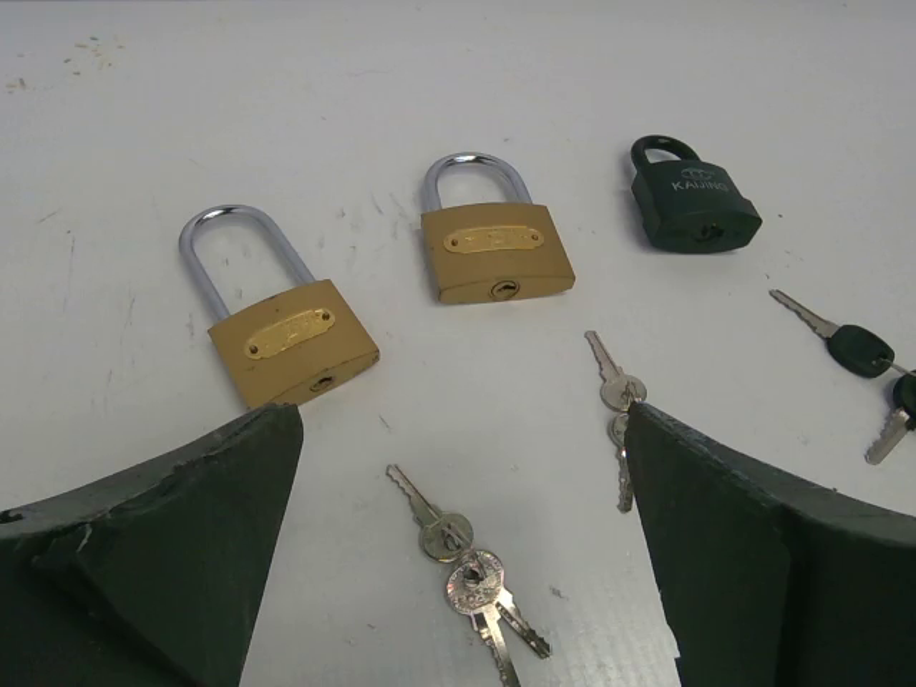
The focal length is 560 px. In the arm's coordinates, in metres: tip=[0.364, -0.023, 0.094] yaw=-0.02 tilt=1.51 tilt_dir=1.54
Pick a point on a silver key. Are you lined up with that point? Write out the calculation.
Silver key: at (621, 390)
Where the gripper would land if it went straight down: (438, 516)
Error right in the image ≈ 0.080 m
Error up in the image ≈ 0.060 m
Image right, in the arm's axes = (cos(yaw), sin(yaw)) = (cos(-0.02), sin(-0.02)) = (1.000, -0.020)
Image up, in the arm's axes = (-sin(yaw), cos(yaw)) = (0.020, 1.000)
Move = error right * image right + error up * image up = 0.080 * (1.000, -0.020) + 0.060 * (0.020, 1.000) = (0.081, 0.058) m
New position = tip + move = (0.364, -0.023) + (0.081, 0.058) = (0.445, 0.035) m
Length of the move = sqrt(0.081^2 + 0.058^2) = 0.100 m
Lined up (within 0.02 m)? 0.100 >= 0.02, so no
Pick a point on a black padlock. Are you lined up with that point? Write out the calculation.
Black padlock: at (692, 203)
Where the gripper would land if it went straight down: (438, 516)
Error right in the image ≈ 0.123 m
Error up in the image ≈ 0.156 m
Image right, in the arm's axes = (cos(yaw), sin(yaw)) = (cos(-0.02), sin(-0.02)) = (1.000, -0.020)
Image up, in the arm's axes = (-sin(yaw), cos(yaw)) = (0.020, 1.000)
Move = error right * image right + error up * image up = 0.123 * (1.000, -0.020) + 0.156 * (0.020, 1.000) = (0.126, 0.154) m
New position = tip + move = (0.364, -0.023) + (0.126, 0.154) = (0.490, 0.131) m
Length of the move = sqrt(0.126^2 + 0.154^2) = 0.199 m
Lined up (within 0.02 m)? 0.199 >= 0.02, so no
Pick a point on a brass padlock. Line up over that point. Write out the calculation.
Brass padlock: at (294, 344)
Where the gripper would land if it went straight down: (438, 516)
Error right in the image ≈ -0.062 m
Error up in the image ≈ 0.061 m
Image right, in the arm's axes = (cos(yaw), sin(yaw)) = (cos(-0.02), sin(-0.02)) = (1.000, -0.020)
Image up, in the arm's axes = (-sin(yaw), cos(yaw)) = (0.020, 1.000)
Move = error right * image right + error up * image up = -0.062 * (1.000, -0.020) + 0.061 * (0.020, 1.000) = (-0.061, 0.062) m
New position = tip + move = (0.364, -0.023) + (-0.061, 0.062) = (0.303, 0.039) m
Length of the move = sqrt((-0.061)^2 + 0.062^2) = 0.087 m
Lined up before moving (within 0.02 m)? 0.087 >= 0.02, so no
